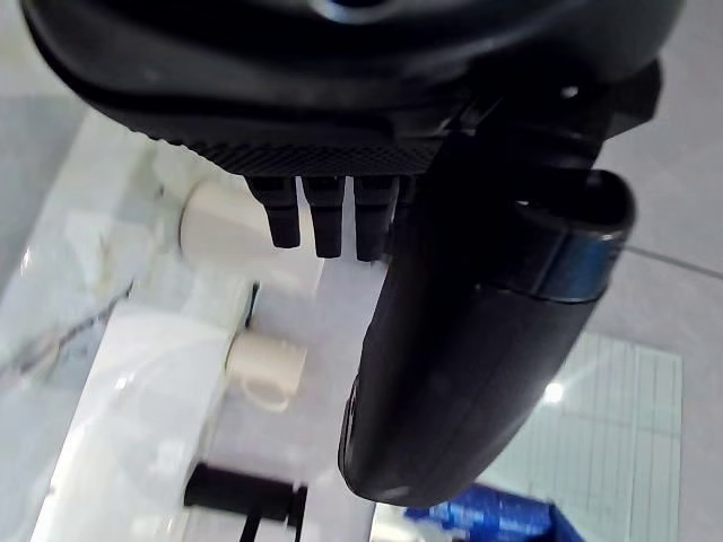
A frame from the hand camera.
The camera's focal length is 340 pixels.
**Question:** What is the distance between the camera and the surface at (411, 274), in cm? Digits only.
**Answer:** 5.4

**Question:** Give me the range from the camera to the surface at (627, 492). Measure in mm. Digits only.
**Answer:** 666

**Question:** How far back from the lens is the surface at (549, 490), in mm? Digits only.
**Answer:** 634

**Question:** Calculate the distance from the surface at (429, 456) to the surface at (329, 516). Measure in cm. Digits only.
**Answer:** 63.1

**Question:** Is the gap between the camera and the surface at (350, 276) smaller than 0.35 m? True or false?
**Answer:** false

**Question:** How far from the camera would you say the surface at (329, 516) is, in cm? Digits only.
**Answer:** 57.9

